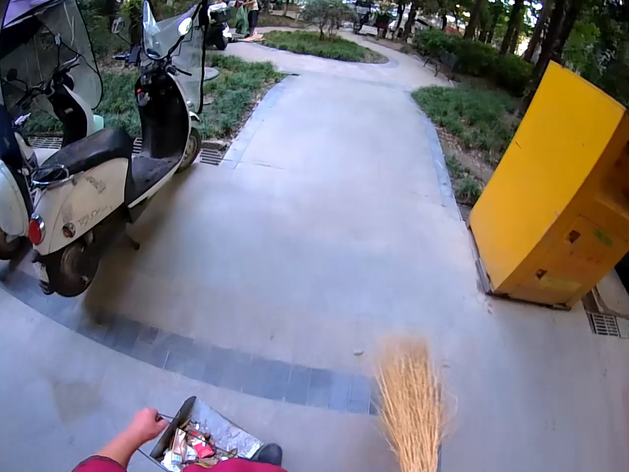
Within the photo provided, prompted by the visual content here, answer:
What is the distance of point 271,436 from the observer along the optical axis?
1048 mm

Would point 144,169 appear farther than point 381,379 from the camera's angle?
Yes

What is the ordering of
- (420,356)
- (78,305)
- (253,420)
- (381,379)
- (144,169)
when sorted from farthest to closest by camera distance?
(144,169)
(78,305)
(253,420)
(420,356)
(381,379)

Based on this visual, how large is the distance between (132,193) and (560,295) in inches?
112.69

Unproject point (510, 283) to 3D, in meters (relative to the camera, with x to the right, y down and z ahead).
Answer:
(1.317, 0.303, 1.703)

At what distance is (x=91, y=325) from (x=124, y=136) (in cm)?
98.9

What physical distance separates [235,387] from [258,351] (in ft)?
0.69

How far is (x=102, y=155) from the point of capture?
1097 millimetres

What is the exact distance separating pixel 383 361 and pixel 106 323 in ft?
4.40

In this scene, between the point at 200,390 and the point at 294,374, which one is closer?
the point at 200,390

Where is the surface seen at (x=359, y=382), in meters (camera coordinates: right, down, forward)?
(0.206, 0.678, 1.278)

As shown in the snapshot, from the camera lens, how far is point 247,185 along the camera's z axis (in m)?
2.18

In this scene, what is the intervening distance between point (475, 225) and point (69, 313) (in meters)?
2.77

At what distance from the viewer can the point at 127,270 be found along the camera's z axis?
1446mm

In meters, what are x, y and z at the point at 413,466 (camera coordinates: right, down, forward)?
(0.212, 0.489, 0.482)

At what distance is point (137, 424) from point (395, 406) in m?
0.64

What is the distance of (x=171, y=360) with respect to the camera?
121.1cm

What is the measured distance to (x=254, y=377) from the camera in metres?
1.26

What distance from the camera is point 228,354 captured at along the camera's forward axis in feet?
4.32

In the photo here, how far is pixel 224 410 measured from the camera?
1.08 m

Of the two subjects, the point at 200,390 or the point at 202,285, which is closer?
the point at 200,390

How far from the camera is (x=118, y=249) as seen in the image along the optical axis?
1446 millimetres

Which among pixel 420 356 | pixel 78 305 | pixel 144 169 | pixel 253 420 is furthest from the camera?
pixel 144 169
